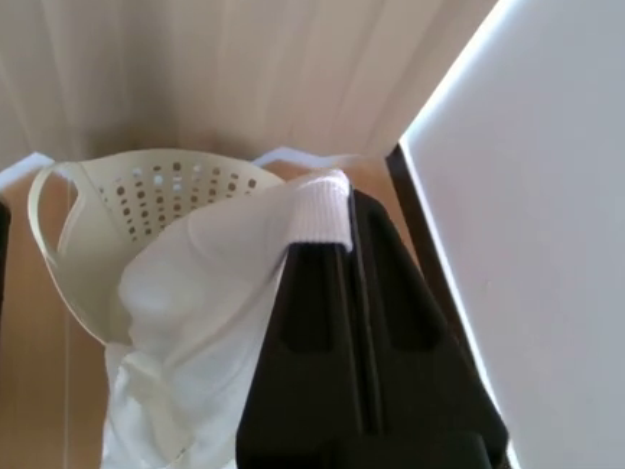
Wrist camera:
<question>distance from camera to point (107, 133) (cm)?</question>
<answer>about 103.4 centimeters</answer>
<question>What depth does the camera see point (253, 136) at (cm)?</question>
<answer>about 115.6 centimeters</answer>
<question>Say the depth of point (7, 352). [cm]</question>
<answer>about 89.7 centimeters</answer>
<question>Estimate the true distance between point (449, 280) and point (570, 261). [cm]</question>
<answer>about 35.2 centimeters</answer>
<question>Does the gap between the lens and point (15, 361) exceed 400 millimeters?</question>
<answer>yes</answer>
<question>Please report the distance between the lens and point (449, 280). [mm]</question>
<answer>about 1138 millimeters</answer>
